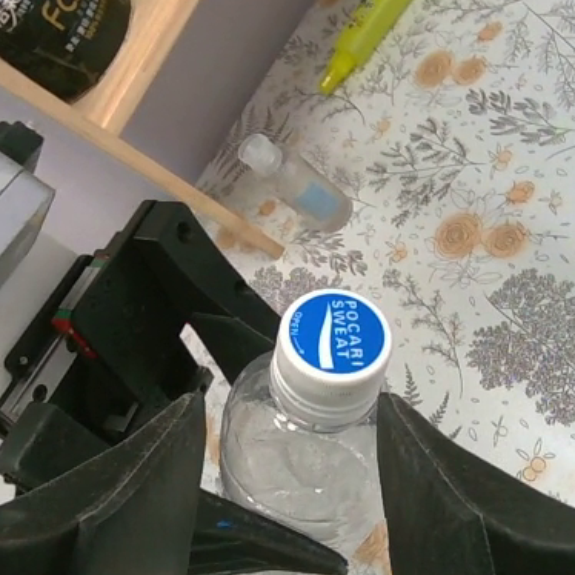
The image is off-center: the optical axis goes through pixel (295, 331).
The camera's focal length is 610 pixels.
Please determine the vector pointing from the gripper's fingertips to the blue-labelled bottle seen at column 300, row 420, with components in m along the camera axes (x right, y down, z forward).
(0.003, 0.006, 0.022)
